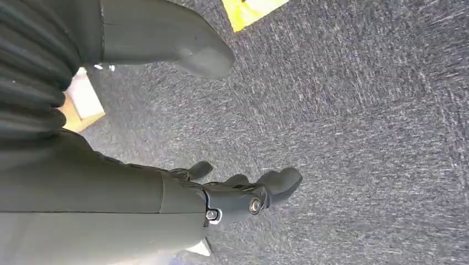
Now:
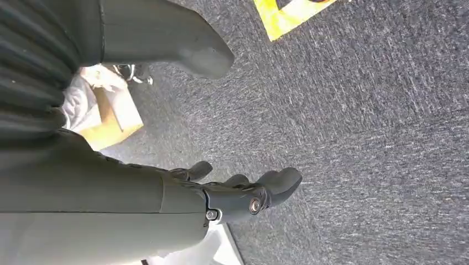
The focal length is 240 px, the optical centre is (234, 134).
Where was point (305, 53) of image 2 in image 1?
[266, 45]
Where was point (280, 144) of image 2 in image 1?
[243, 132]
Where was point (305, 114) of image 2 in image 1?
[266, 103]
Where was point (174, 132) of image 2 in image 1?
[138, 121]
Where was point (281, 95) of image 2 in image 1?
[244, 85]
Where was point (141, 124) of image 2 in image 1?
[103, 113]
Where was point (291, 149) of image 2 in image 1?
[254, 137]
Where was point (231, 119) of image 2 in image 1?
[196, 108]
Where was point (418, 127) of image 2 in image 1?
[362, 116]
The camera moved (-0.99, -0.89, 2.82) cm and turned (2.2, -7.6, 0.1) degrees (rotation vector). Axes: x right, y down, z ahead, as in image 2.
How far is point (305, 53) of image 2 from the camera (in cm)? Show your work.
In image 1: (266, 45)
Lens distortion: small
Corrected for the turn = (266, 45) rotated by (-2.2, 7.6, -0.1) degrees = (298, 53)
Disparity in x = 298 − 305 = -7 px, too small to triangulate
Depth ≈ 65.7 cm
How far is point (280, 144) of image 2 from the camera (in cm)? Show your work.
In image 1: (243, 132)
Lens distortion: small
Corrected for the turn = (243, 132) rotated by (-2.2, 7.6, -0.1) degrees = (275, 141)
Disparity in x = 275 − 280 = -5 px, too small to triangulate
Depth ≈ 82.9 cm
